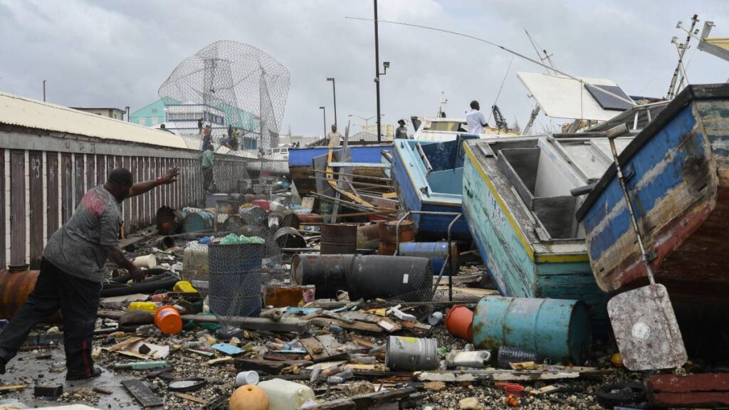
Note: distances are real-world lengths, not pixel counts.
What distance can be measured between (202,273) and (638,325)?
242 inches

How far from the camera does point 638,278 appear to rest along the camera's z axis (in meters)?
4.81

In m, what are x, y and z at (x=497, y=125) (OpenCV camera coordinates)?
(4.17, -2.48, 22.17)

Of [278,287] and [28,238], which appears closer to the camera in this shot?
[278,287]

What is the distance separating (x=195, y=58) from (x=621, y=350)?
371 inches

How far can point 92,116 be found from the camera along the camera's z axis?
54.0 feet

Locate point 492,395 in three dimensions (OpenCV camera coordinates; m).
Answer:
(0.89, 1.33, 4.97)

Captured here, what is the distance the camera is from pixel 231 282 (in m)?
6.94

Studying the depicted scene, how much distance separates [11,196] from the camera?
941 cm

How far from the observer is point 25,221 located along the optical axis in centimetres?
990

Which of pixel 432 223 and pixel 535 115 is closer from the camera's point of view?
pixel 432 223

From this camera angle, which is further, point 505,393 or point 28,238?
point 28,238

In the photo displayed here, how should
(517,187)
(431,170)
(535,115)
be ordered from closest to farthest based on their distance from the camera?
1. (517,187)
2. (431,170)
3. (535,115)

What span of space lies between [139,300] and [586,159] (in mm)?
5220

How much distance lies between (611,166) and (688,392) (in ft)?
5.57

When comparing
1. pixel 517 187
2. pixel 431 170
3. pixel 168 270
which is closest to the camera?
pixel 517 187

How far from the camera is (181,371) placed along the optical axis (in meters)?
5.65

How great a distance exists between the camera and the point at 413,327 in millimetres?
6832

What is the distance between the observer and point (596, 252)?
5.50 m

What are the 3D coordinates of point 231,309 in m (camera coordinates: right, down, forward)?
(-1.27, 1.00, 6.80)

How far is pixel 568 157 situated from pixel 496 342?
276cm

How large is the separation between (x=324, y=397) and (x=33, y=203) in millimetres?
7052

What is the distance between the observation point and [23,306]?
549cm
